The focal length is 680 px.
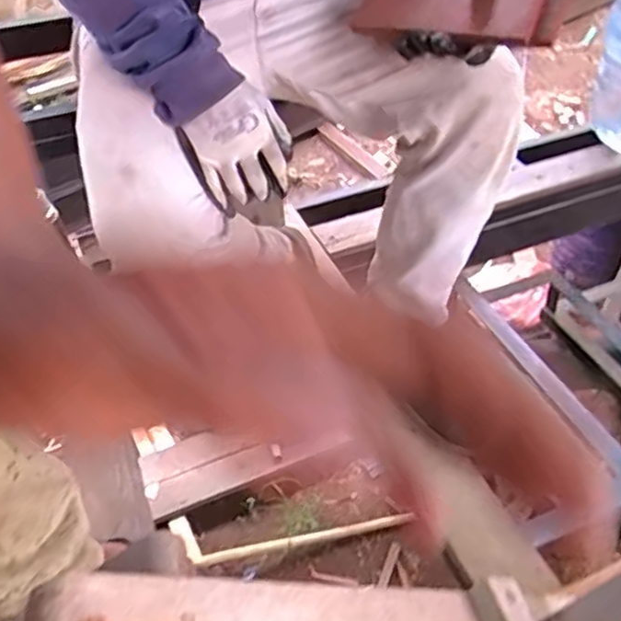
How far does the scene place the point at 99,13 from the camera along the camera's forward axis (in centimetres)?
67.3

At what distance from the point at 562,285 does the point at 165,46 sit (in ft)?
4.709

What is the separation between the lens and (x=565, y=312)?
1.854 m

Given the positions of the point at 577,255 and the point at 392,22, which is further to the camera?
the point at 577,255

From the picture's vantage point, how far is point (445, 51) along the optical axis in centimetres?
66.0

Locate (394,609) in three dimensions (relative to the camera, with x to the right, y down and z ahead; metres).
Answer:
(0.054, 0.193, 0.448)

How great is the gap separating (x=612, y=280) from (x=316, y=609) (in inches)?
64.06

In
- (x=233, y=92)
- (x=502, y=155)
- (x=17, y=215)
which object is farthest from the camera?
(x=502, y=155)

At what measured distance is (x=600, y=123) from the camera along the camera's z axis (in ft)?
4.920

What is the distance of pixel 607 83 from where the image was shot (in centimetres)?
143.5

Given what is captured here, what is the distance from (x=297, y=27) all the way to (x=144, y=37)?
179mm

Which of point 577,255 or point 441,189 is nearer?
point 441,189

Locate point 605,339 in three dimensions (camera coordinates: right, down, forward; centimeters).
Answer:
(76.4, 7.3, 173.6)

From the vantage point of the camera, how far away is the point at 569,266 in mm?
1874

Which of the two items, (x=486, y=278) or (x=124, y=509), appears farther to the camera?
(x=486, y=278)

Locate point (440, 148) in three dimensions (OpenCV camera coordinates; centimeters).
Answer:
(14.5, -18.1, 74.6)

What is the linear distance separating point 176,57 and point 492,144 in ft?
1.149

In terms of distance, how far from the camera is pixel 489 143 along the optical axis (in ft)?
2.413

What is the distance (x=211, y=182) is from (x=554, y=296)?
1397 millimetres

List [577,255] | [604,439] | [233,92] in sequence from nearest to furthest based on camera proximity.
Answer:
[233,92] → [604,439] → [577,255]

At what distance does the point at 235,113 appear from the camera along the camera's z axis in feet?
2.176

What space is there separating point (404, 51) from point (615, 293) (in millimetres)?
1282

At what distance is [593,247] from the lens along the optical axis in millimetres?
1806
